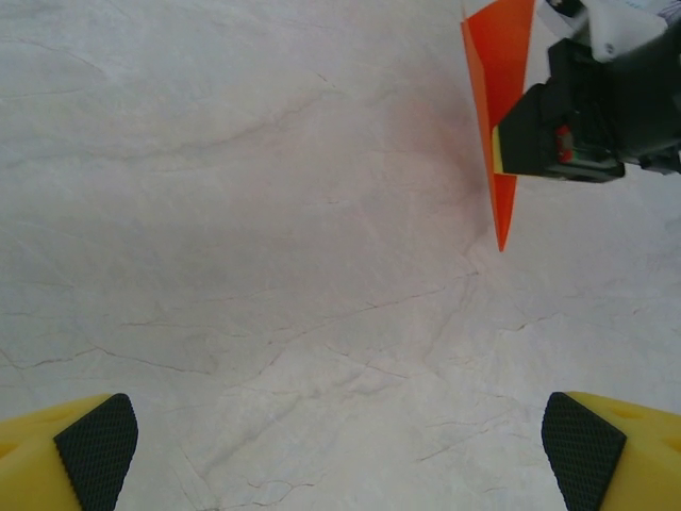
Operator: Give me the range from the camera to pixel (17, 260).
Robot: 21.8 centimeters.
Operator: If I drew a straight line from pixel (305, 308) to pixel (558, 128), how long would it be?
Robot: 17.9 centimeters.
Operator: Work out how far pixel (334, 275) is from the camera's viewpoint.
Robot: 28.2 centimeters.
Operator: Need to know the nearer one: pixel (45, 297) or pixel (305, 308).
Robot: Pixel (45, 297).
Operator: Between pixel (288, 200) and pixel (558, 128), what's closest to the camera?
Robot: Pixel (558, 128).
